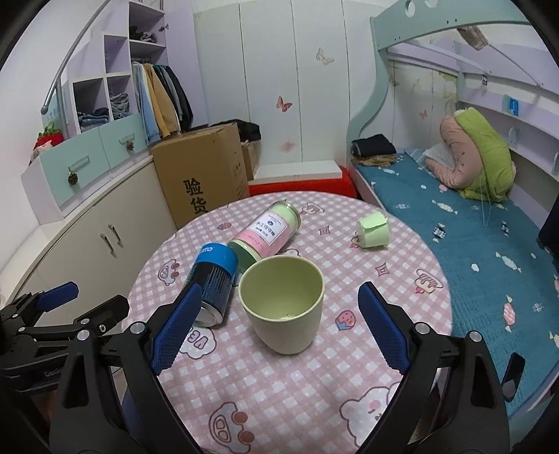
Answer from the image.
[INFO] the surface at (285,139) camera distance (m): 1.6
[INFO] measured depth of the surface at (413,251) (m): 0.3
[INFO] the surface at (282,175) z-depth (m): 1.5
